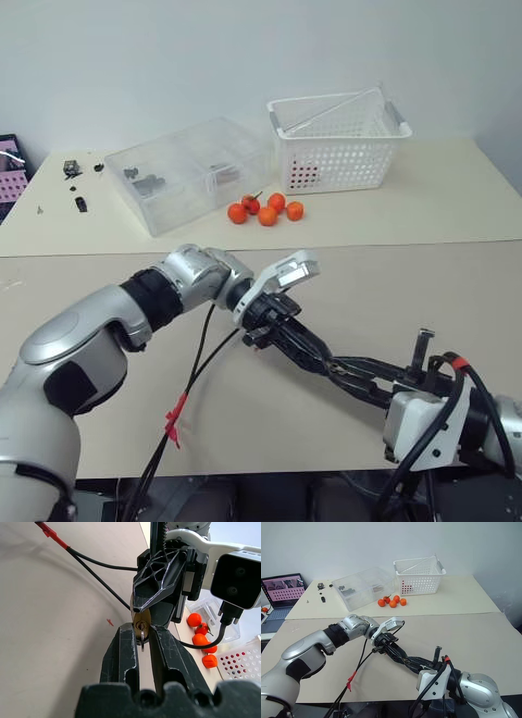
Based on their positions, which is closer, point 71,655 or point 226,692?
point 226,692

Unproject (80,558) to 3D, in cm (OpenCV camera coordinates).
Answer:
(-7.7, -9.6, 25.5)

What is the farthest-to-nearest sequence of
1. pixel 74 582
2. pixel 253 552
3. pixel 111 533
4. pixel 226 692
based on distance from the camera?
1. pixel 111 533
2. pixel 74 582
3. pixel 253 552
4. pixel 226 692

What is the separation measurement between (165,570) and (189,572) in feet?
0.145

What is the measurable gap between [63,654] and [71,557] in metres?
0.152

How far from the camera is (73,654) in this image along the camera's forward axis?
0.183m

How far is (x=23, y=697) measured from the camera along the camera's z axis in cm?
13.5

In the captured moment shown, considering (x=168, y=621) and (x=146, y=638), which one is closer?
(x=146, y=638)

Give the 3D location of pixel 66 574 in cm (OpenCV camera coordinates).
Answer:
(-8.8, -6.3, 22.5)

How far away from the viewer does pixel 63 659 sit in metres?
0.173

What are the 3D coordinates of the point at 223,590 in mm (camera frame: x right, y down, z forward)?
(87, -26, 148)

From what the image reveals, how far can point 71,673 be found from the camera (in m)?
0.173

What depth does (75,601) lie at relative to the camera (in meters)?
0.217

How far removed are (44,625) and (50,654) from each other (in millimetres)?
32

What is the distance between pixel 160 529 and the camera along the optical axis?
13.1 cm

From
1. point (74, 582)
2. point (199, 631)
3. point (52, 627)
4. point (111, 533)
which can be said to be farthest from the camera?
point (199, 631)

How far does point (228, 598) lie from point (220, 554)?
4.2 centimetres

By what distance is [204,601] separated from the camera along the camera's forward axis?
0.510 meters

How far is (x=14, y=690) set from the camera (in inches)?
5.21

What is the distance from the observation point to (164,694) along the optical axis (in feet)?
0.165

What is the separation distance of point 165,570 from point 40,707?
0.157 metres

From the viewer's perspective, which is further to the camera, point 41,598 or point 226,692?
point 41,598
